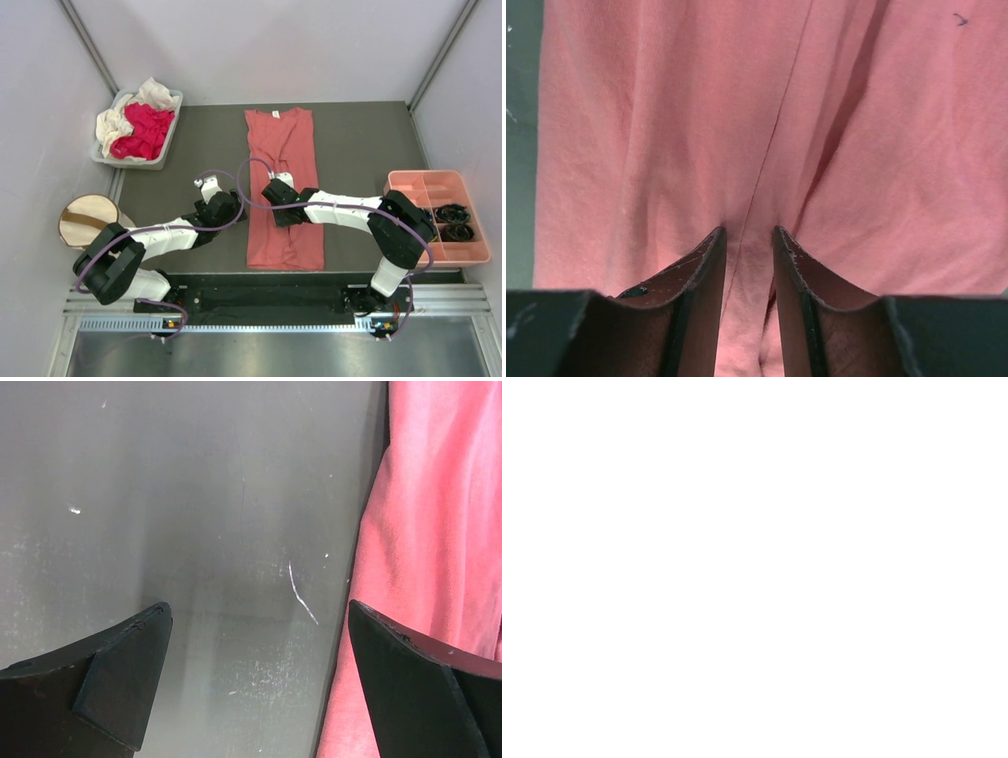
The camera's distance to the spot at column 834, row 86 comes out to thirteen centimetres.
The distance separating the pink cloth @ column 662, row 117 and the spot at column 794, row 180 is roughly six centimetres.
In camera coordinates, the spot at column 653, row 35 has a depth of eleven centimetres.
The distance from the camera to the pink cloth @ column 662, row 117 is thirteen centimetres.
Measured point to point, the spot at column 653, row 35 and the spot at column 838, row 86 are eight centimetres apart.
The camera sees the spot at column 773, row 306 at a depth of sixteen centimetres.
